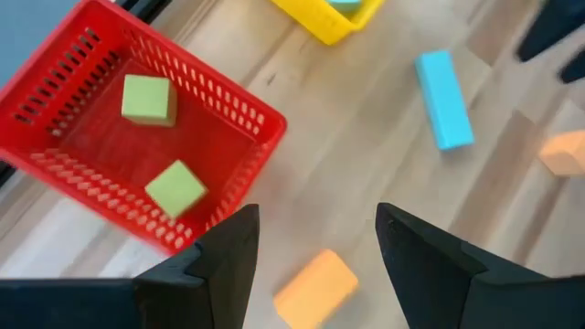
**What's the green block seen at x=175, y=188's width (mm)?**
31 mm

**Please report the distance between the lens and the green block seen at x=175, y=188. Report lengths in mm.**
207 mm

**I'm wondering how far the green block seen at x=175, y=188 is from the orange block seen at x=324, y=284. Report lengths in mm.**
129 mm

